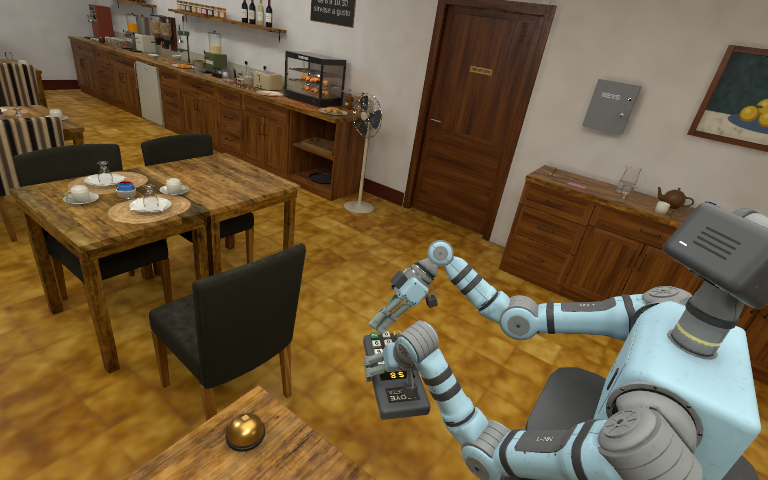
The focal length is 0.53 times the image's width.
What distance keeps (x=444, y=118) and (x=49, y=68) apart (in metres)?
7.175

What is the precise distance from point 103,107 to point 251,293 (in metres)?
6.877

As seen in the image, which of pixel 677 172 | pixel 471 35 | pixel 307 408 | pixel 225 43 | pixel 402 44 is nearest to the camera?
pixel 307 408

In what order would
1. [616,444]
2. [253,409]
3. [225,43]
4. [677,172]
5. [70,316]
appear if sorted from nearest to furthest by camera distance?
[616,444] < [253,409] < [70,316] < [677,172] < [225,43]

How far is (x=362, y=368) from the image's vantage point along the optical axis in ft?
8.047

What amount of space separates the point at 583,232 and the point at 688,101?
3.817ft

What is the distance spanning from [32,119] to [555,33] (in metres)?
3.935

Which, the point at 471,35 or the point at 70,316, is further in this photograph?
the point at 471,35

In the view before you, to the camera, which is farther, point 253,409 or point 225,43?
point 225,43

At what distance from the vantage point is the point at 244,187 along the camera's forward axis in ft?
8.574

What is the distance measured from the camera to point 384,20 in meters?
4.188

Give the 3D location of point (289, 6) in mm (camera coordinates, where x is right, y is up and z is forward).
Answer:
(-1099, 2716, 4836)

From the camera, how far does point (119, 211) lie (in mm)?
2108

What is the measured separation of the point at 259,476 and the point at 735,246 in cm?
95.8

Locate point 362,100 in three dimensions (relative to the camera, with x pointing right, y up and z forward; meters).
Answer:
(-0.211, 1.367, 4.072)

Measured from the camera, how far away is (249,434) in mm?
948

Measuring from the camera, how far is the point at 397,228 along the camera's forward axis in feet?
13.837

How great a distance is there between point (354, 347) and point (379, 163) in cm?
266.4

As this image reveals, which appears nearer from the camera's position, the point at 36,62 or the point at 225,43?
the point at 225,43

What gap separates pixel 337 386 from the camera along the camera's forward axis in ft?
7.570

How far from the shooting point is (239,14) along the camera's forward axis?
534.6 centimetres

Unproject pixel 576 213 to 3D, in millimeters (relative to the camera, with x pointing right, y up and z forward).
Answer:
(1484, 204, 3204)

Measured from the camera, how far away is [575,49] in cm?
330.2
